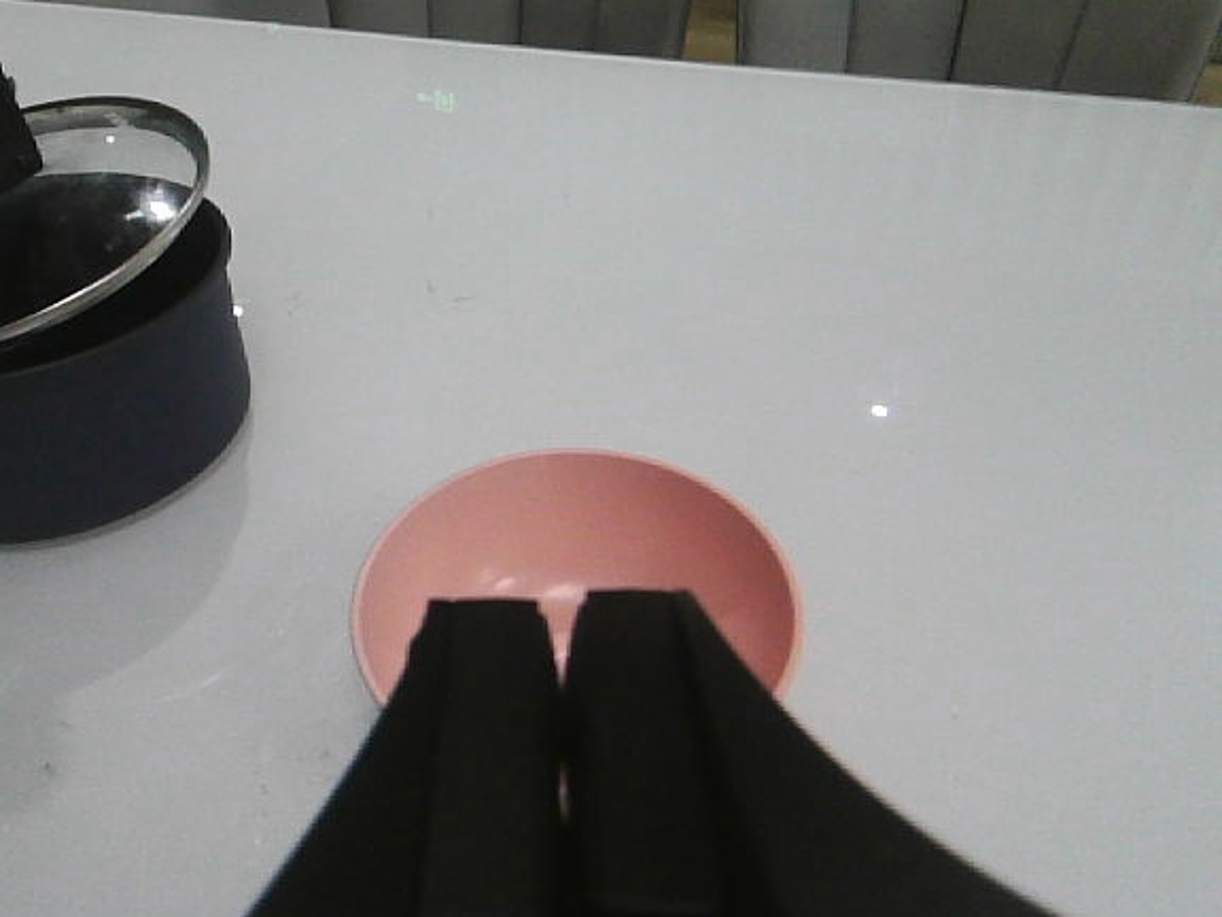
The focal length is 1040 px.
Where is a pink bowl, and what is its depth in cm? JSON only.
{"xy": [546, 527], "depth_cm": 37.4}
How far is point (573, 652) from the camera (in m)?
0.100
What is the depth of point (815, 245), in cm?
60.1
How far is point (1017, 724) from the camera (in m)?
0.343
